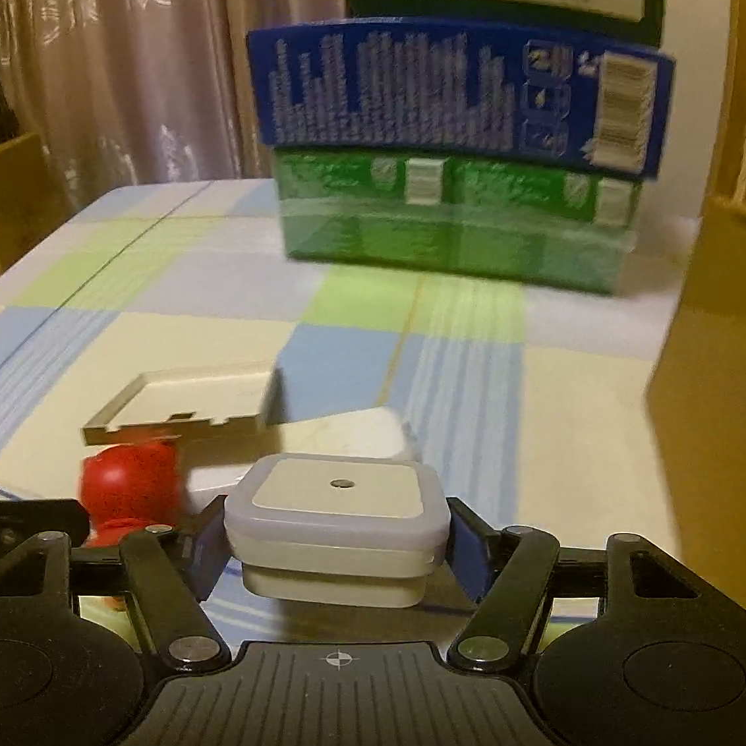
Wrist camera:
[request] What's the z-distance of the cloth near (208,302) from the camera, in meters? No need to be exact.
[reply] 0.35 meters.
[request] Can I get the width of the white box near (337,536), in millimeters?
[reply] 52 millimeters.
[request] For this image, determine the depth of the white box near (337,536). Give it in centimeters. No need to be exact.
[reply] 11 centimeters.
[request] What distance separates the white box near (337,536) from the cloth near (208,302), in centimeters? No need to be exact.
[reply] 28 centimeters.
